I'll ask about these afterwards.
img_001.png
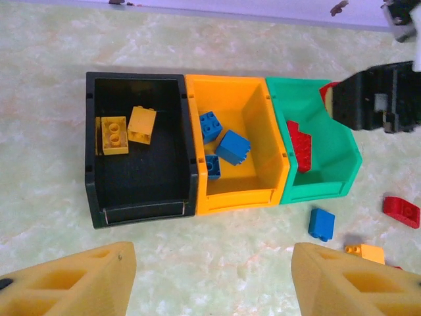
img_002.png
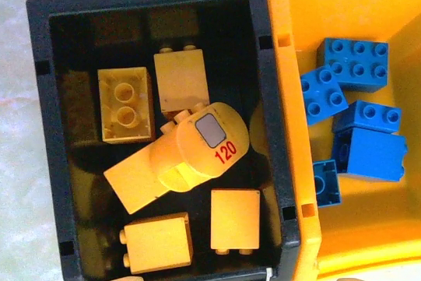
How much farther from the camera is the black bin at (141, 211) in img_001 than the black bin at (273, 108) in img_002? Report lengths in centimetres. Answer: 14.6
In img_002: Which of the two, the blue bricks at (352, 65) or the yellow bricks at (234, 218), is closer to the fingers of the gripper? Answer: yellow bricks
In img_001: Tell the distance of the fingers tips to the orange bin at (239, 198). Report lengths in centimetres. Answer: 24.8
